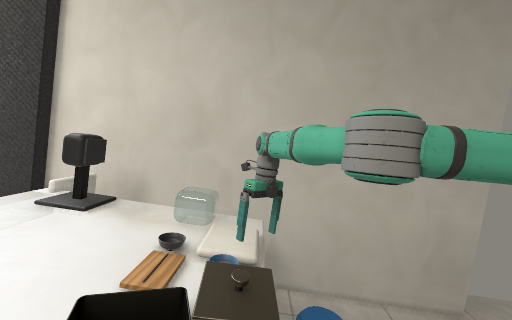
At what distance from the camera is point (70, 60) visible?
6.453 ft

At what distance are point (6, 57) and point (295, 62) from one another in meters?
2.281

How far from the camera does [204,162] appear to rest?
1991 mm

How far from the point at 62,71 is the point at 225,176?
1616 millimetres

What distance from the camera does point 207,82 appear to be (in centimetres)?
195.2

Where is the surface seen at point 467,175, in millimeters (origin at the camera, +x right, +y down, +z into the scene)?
(288, 21, 322)

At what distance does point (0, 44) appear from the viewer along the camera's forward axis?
1853 mm

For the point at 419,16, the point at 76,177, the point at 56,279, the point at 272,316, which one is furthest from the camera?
the point at 419,16

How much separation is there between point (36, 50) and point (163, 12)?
1025 mm

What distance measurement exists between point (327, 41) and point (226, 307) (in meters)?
1.972

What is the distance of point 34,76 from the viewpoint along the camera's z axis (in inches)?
73.28

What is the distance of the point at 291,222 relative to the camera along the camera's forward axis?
6.576 ft

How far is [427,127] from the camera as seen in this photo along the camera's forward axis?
0.332 meters

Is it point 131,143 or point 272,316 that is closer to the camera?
point 272,316

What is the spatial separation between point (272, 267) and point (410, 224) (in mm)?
1215

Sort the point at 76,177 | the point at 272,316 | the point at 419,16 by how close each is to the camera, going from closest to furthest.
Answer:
the point at 272,316
the point at 76,177
the point at 419,16

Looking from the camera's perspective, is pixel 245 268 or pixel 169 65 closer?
pixel 245 268

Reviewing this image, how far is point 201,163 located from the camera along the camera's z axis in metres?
1.992

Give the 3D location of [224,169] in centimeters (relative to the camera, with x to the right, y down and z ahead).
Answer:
(-26.5, 8.0, 199.1)

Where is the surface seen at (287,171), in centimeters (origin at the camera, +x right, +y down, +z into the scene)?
(26.4, 9.6, 198.0)

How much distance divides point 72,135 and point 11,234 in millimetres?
548

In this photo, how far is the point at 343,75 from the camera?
1.923 meters
